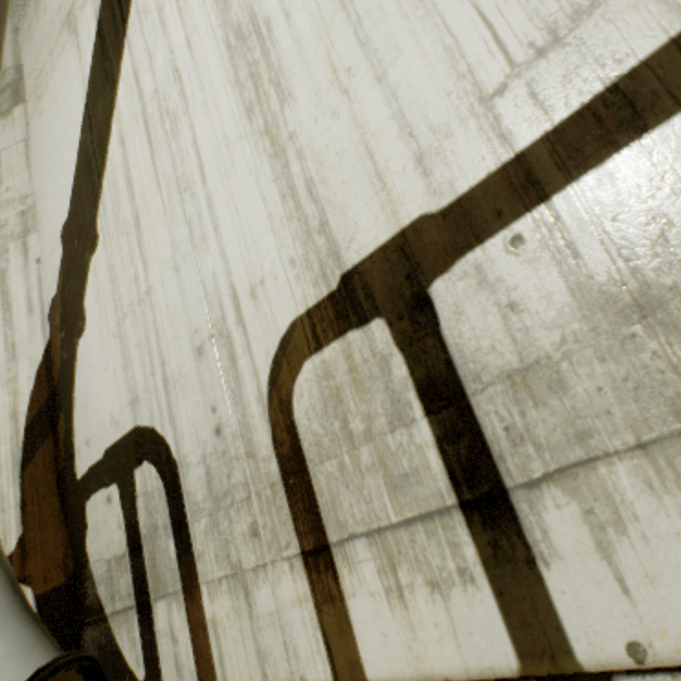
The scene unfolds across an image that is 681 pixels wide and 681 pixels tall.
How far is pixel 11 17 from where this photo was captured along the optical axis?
589cm

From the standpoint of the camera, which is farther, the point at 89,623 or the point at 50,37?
the point at 50,37

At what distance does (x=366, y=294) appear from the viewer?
2255 millimetres

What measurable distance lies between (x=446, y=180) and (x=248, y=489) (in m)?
1.67

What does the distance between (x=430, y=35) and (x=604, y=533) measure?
5.41ft

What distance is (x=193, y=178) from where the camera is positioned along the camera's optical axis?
10.4ft

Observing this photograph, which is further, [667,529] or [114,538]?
[114,538]

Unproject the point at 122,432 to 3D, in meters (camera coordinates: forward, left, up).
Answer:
(3.79, 1.40, -0.56)

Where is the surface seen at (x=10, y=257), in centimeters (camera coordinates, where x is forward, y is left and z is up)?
(509, 301, 76)

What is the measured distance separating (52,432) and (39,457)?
0.20m

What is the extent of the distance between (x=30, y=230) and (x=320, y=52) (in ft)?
12.7

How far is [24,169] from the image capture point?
5.30 meters

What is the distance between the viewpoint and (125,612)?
12.2 feet

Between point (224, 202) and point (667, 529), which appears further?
point (224, 202)

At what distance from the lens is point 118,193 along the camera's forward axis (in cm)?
388

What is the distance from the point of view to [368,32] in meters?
2.20

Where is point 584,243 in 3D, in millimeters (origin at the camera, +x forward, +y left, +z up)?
(1665, -675, 283)

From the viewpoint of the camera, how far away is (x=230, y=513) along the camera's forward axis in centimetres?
292

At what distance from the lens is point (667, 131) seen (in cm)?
150

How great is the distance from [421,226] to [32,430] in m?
3.91

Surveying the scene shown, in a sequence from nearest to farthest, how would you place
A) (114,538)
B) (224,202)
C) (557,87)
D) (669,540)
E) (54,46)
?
(669,540) → (557,87) → (224,202) → (114,538) → (54,46)

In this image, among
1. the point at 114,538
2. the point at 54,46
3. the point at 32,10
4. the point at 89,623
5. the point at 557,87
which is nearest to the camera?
the point at 557,87

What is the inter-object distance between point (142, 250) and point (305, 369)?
1705 mm
